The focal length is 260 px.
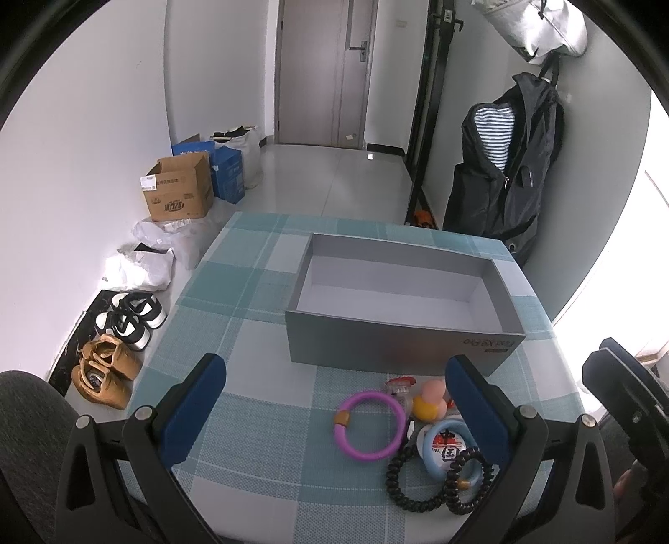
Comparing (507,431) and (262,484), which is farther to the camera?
(262,484)

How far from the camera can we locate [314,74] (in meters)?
1.675

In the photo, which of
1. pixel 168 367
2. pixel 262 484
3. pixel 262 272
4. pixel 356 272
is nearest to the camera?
pixel 262 484

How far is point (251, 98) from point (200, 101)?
755 millimetres

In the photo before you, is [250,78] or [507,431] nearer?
[507,431]

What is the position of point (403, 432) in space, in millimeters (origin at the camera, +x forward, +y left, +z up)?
(147, -46, -97)

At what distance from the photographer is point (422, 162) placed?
844 mm

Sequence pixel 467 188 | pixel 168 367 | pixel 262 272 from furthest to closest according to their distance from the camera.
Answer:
pixel 467 188 > pixel 262 272 > pixel 168 367

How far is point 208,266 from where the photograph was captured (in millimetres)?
272

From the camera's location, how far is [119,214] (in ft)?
2.304

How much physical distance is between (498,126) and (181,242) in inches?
39.55

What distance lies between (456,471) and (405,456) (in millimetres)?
38

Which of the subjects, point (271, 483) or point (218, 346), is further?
point (218, 346)

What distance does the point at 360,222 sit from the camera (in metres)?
0.367

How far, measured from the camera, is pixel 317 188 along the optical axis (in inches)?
56.28

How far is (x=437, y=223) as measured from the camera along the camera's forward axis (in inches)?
42.43

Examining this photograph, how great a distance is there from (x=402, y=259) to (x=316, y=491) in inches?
8.09

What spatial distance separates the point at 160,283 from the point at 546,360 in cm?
99.9

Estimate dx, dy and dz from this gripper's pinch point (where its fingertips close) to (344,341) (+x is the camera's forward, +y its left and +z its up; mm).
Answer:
(42, -7, -3)

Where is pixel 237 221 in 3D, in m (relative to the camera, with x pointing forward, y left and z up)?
(0.345, 0.139, 0.092)

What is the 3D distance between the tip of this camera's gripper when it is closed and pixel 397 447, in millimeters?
82

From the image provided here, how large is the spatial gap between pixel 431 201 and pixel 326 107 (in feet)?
4.826

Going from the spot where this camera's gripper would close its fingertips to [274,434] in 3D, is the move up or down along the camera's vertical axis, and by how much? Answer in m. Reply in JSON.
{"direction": "down", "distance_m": 0.069}

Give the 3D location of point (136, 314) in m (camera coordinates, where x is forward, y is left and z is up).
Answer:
(0.602, 0.591, -0.087)

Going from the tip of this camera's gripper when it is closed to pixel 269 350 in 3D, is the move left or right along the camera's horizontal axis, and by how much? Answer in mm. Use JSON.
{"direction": "left", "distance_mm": 54}

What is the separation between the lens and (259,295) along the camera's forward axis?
24.9cm

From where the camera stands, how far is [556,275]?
1.120 ft
